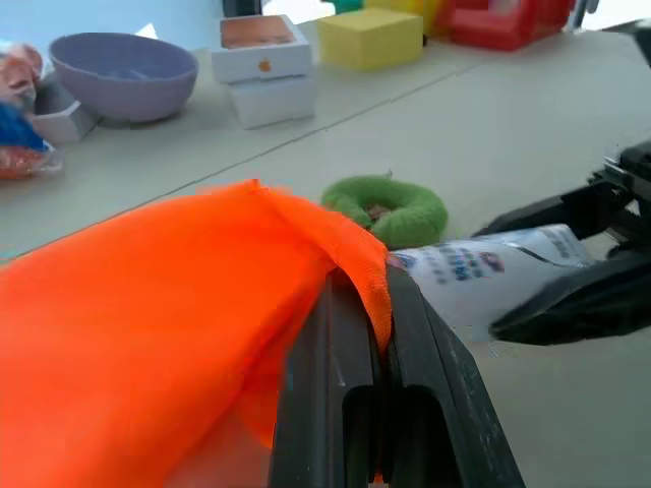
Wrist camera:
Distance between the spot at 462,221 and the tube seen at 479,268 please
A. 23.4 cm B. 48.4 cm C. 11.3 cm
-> C. 11.3 cm
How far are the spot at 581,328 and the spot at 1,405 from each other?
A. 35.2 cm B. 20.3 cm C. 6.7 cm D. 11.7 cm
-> B. 20.3 cm
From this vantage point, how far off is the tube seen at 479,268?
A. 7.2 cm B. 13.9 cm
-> B. 13.9 cm
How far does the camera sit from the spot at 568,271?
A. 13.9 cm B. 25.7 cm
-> A. 13.9 cm
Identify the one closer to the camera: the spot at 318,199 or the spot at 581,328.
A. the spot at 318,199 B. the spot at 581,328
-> B. the spot at 581,328
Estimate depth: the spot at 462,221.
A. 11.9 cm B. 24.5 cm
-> B. 24.5 cm
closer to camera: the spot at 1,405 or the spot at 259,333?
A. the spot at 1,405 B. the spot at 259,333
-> B. the spot at 259,333
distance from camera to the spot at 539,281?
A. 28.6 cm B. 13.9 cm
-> B. 13.9 cm
